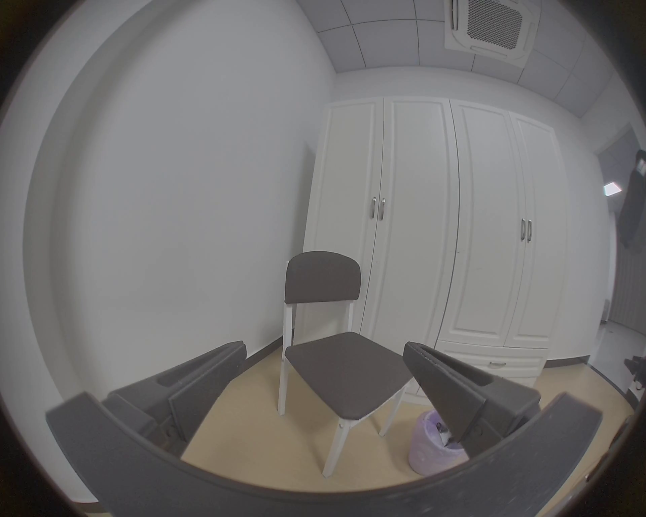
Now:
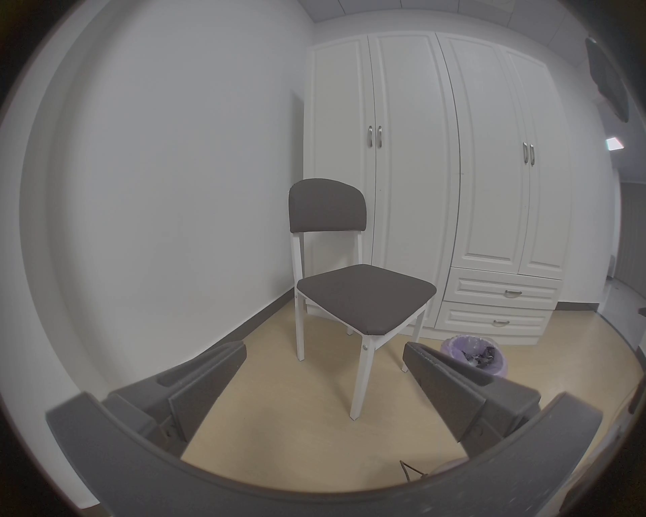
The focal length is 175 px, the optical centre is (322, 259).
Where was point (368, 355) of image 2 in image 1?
[343, 432]
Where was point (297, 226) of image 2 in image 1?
[291, 298]
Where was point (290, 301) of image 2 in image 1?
[277, 349]
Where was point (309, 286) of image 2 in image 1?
[295, 356]
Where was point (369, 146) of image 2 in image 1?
[371, 218]
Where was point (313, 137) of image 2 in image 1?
[319, 199]
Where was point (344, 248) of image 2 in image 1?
[335, 313]
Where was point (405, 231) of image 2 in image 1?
[396, 303]
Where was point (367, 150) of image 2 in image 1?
[368, 221]
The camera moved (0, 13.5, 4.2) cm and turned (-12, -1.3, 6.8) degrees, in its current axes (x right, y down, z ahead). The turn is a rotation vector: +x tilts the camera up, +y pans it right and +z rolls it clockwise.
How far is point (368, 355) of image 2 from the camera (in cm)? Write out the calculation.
Match in image 1: (343, 432)
Lens distortion: too large to triangulate
Depth ≈ 39.0 cm
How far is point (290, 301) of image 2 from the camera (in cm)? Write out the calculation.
Match in image 1: (277, 349)
Lens distortion: too large to triangulate
Depth ≈ 134.0 cm
